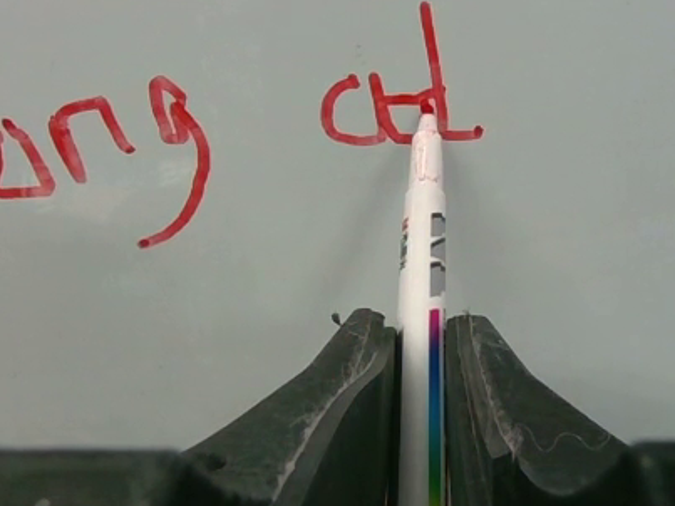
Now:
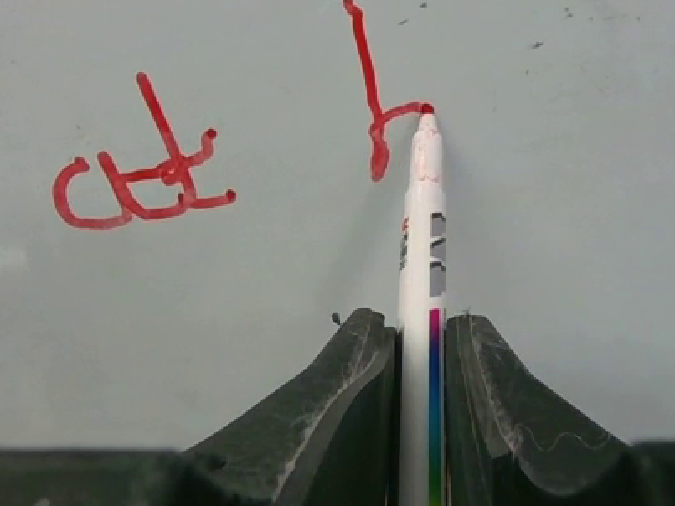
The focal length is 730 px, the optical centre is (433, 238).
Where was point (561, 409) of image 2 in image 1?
on the gripper
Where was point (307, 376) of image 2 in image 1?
on the gripper
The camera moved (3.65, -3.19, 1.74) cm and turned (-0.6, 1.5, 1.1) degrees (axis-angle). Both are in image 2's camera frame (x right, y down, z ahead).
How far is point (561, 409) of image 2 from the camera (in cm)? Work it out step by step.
In image 1: it moves with the camera, so can't triangulate
Depth by eye ~ 9.0 cm
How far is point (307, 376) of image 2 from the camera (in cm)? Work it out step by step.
In image 1: it moves with the camera, so can't triangulate
Depth by eye ~ 10.2 cm
